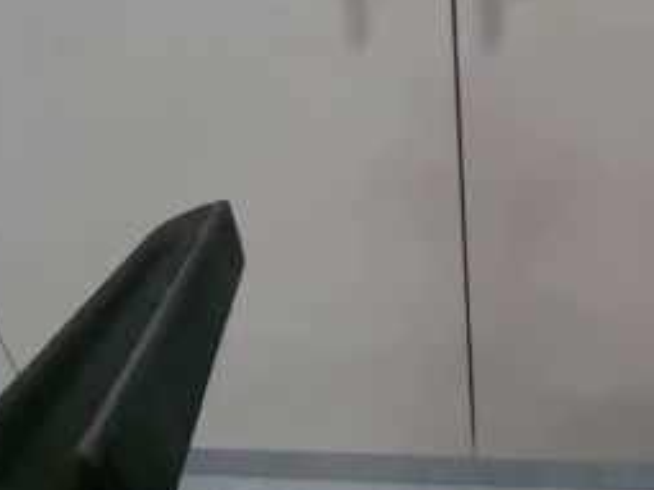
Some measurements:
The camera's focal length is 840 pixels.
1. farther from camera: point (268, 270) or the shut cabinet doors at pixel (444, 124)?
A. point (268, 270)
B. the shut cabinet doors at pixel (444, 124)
A
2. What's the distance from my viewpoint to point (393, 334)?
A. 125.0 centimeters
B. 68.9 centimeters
B
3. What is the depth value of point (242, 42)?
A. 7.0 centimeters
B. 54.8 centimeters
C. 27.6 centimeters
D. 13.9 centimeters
B
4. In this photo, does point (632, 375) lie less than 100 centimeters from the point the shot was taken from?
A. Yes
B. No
A
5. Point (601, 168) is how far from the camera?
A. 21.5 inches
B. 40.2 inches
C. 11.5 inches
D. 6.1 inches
A
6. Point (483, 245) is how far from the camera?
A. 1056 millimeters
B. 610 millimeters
B
